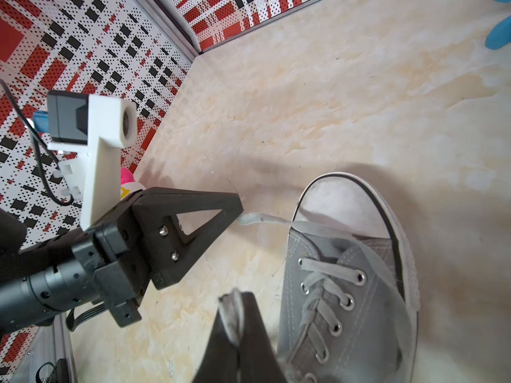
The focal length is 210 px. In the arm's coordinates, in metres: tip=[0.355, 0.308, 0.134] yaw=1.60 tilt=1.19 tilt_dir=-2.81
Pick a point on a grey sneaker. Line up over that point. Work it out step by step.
Grey sneaker: at (349, 309)
Spot straight below the gripper: (300, 325)
Error right in the picture ~ 0.030 m
Error up in the picture ~ 0.007 m
Picture right, in the arm's axes = (cos(yaw), sin(yaw)) = (cos(1.60), sin(1.60)) = (-0.029, 1.000)
Picture up, in the arm's axes = (-sin(yaw), cos(yaw)) = (-1.000, -0.029)
Move = error right * picture right + error up * picture up = 0.030 * (-0.029, 1.000) + 0.007 * (-1.000, -0.029) = (-0.008, 0.030) m
Goal = tip + move = (0.355, 0.308) + (-0.008, 0.030) = (0.347, 0.338) m
Length of the move = sqrt((-0.008)**2 + 0.030**2) = 0.031 m
Lined up before moving (within 0.02 m)? 0.031 >= 0.02, so no
